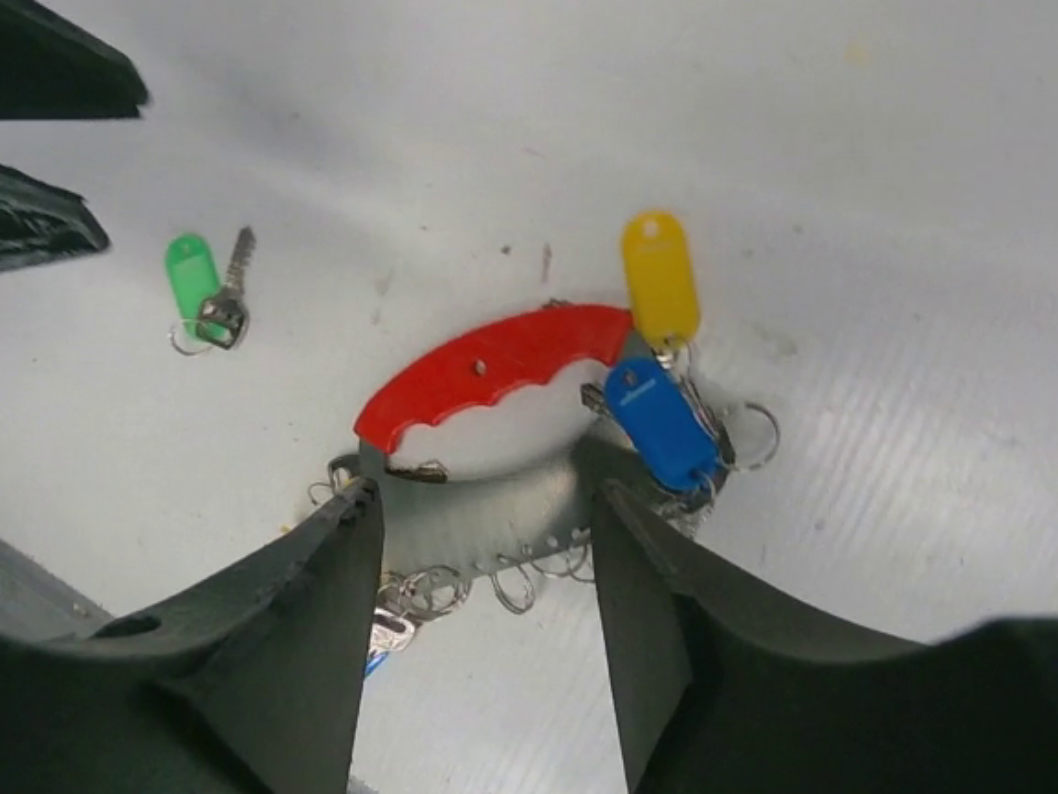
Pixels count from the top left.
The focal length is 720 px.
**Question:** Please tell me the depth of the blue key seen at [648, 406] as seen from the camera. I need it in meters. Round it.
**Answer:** 0.24

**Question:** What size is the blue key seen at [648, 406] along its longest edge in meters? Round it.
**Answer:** 0.05

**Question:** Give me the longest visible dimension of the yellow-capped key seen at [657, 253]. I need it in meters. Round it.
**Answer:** 0.05

